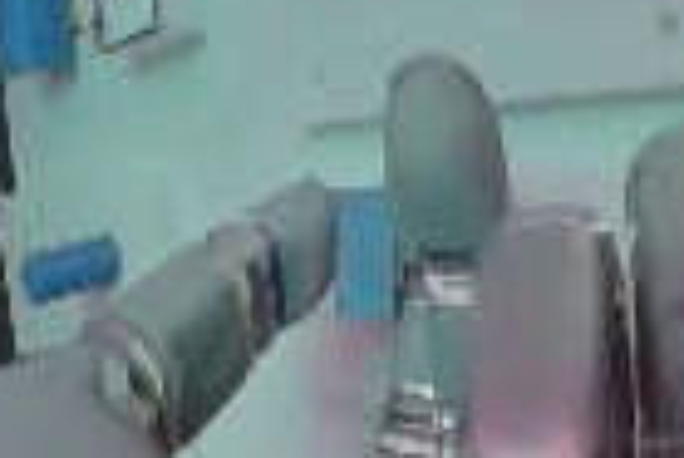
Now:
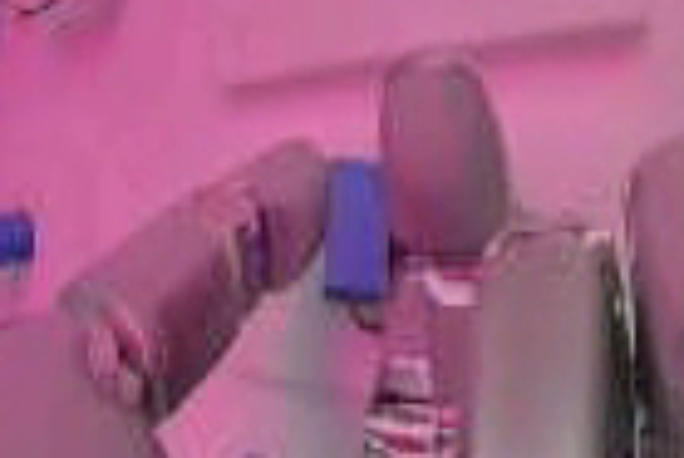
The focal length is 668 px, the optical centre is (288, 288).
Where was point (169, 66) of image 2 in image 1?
[252, 108]
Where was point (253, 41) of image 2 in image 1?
[336, 90]
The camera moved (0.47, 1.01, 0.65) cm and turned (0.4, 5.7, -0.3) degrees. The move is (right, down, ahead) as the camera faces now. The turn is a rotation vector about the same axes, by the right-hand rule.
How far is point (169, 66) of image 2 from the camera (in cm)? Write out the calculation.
Match in image 1: (252, 108)
Lens distortion: too large to triangulate
Depth by eye ≈ 19.3 cm
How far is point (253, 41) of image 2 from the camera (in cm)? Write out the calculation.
Match in image 1: (336, 90)
Lens distortion: too large to triangulate
Depth by eye ≈ 16.7 cm
